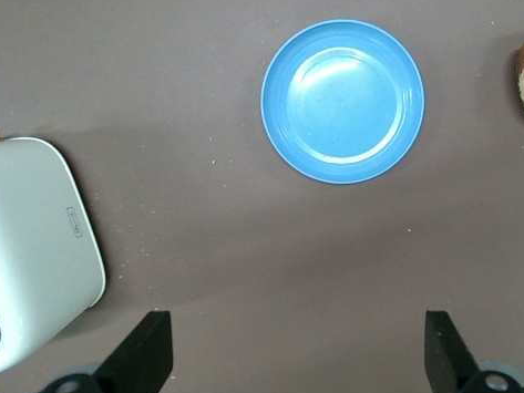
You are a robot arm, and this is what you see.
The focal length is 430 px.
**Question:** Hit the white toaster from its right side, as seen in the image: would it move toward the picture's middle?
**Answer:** no

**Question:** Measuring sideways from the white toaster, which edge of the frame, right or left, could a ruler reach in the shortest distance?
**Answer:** left

